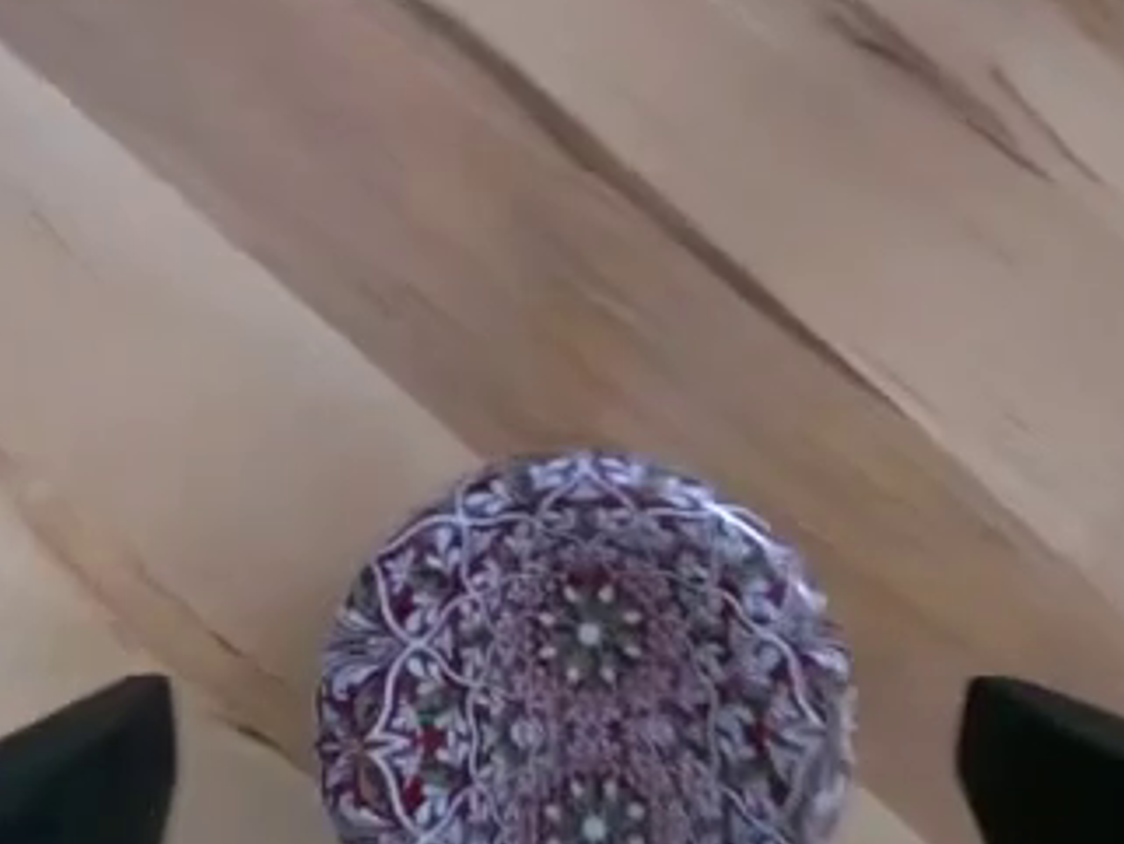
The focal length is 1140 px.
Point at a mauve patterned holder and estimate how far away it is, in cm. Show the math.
Location: (586, 723)
Edges: (316, 721), (852, 721)
Apparent size = 852 − 316 = 536 px
True size ≈ 5.8 cm
Distance from the camera = focal length × true size ÷ apparent size = 1140 × 5.8 ÷ 536 = 12.3 cm
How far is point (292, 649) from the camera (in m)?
0.164
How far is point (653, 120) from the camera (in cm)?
15.6
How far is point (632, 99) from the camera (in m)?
0.155
